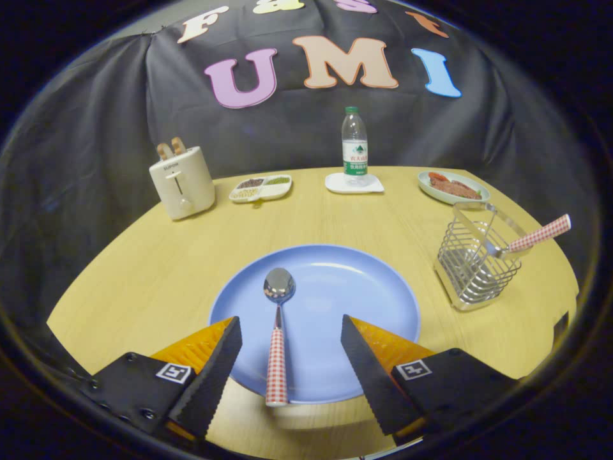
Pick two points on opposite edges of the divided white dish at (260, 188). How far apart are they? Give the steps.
Real size ≈ 16.6 cm
Opposite edges: (230, 193), (292, 184)
Size in the image = sqrt((292 - 230)^2 + (193 - 184)^2) = 63 px
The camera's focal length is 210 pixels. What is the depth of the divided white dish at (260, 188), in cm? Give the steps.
Distance = focal length * real size / size in the image = 210 * 16.6 / 63 = 55.3 cm
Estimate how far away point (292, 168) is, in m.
0.774
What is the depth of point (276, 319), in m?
0.193
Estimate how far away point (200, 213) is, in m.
0.494
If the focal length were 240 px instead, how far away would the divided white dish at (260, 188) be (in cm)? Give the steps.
Distance = focal length * real size / size in the image = 240 * 16.6 / 63 = 63.2 cm
